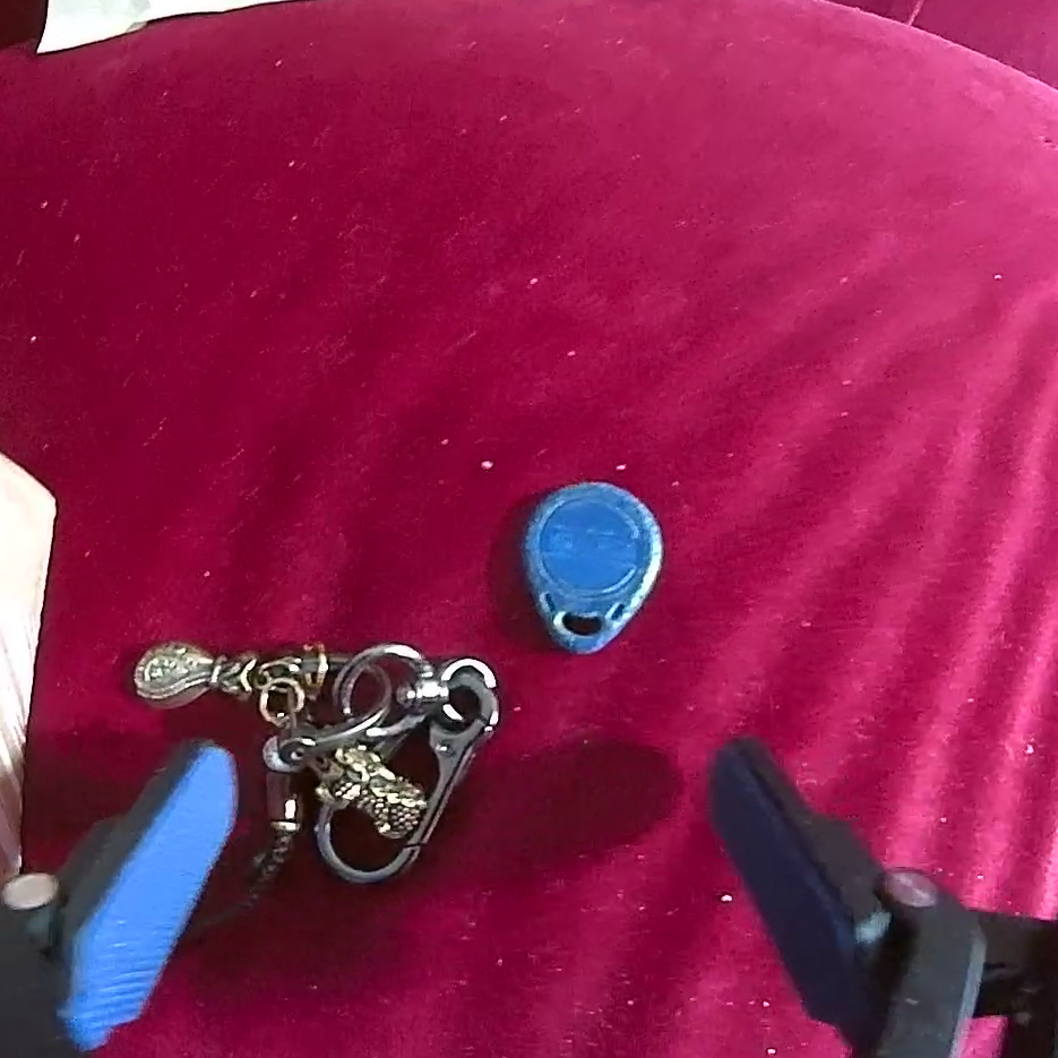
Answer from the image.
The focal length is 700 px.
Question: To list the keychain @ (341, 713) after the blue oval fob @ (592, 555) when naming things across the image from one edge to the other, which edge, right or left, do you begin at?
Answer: right

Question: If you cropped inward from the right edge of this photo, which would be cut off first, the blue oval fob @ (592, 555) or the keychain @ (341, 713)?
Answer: the blue oval fob

